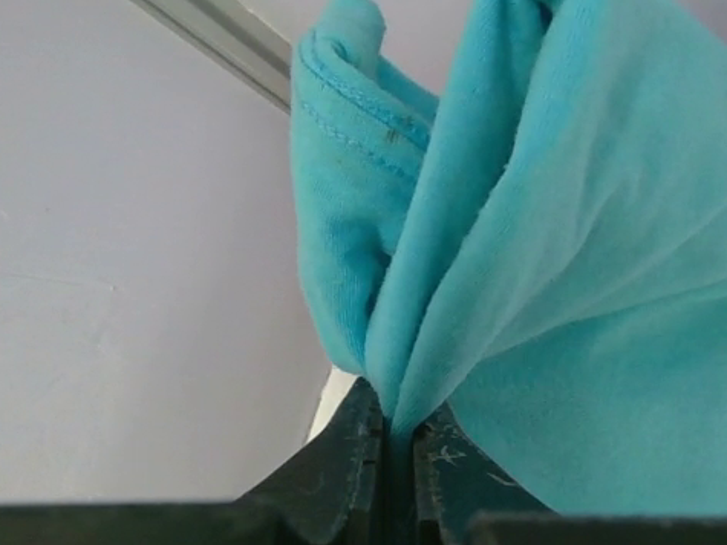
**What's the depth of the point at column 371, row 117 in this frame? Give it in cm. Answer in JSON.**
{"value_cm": 12.7}

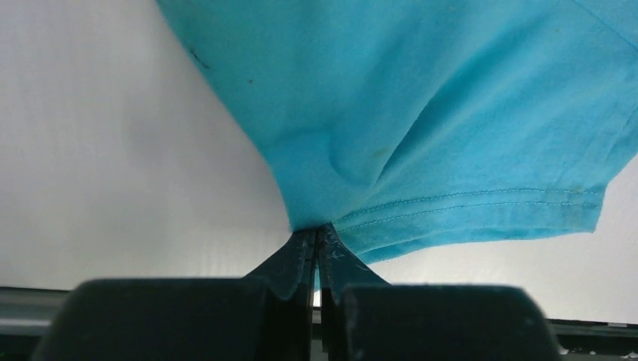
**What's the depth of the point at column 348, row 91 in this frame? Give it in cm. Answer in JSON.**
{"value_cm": 12.6}

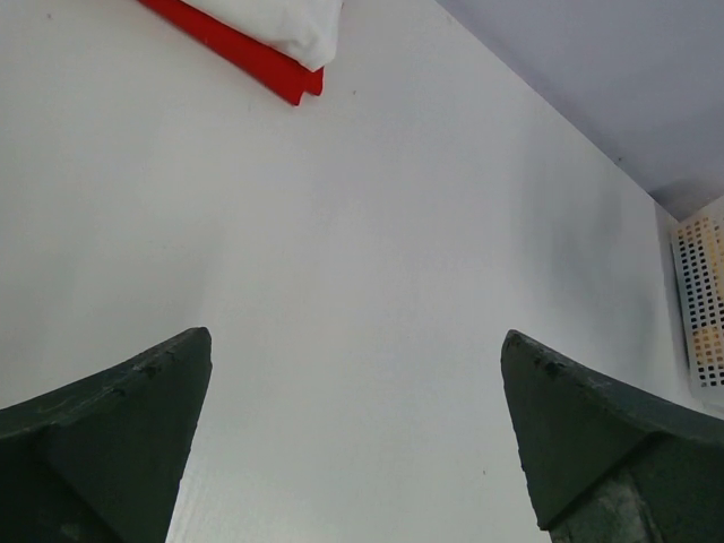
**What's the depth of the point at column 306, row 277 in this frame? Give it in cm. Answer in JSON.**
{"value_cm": 36.4}

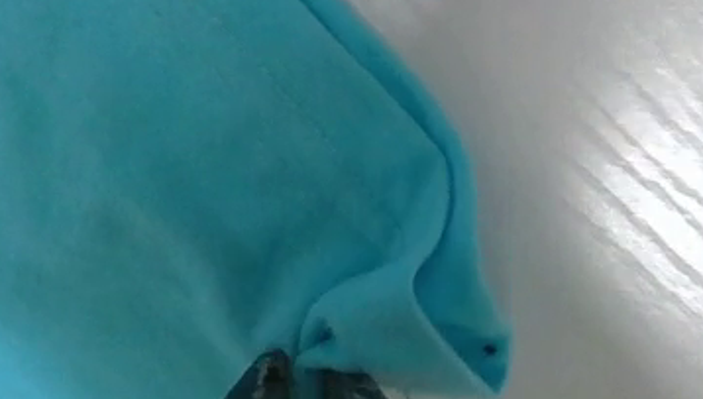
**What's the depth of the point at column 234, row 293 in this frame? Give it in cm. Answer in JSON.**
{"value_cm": 14.6}

